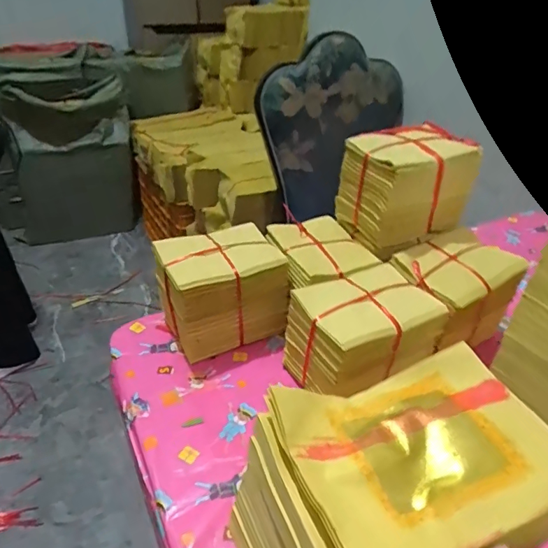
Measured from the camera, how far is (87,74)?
2.030 m

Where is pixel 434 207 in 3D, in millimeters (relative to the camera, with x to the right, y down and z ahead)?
(232, -95, 681)

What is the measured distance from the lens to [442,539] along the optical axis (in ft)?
1.082

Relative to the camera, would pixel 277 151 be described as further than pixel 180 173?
No

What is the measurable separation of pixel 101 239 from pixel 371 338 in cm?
195.4

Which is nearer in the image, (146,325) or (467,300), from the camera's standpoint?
(467,300)

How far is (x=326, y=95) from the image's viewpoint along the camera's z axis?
4.075ft

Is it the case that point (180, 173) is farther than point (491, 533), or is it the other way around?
point (180, 173)

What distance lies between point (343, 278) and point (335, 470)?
31.9 cm

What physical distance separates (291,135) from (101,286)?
52.12 inches

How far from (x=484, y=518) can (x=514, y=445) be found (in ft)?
0.232

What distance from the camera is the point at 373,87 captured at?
122.5cm

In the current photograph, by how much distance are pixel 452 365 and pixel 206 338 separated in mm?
333

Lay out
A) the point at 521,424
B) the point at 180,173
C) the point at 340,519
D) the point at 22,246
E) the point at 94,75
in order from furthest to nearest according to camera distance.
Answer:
the point at 22,246, the point at 94,75, the point at 180,173, the point at 521,424, the point at 340,519

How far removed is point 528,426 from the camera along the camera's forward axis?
0.397 meters

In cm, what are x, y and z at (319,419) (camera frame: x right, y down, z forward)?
(3.8, 12.1, 39.4)

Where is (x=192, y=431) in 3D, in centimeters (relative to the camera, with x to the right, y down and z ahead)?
(-9.9, 19.2, 57.5)

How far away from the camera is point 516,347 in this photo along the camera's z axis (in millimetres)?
496

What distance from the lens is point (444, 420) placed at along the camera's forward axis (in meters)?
0.400

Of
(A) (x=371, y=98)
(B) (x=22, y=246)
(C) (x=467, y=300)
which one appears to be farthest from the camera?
(B) (x=22, y=246)

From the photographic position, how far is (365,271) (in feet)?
2.167

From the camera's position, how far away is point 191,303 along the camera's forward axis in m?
0.617

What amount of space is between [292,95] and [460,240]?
0.731 meters
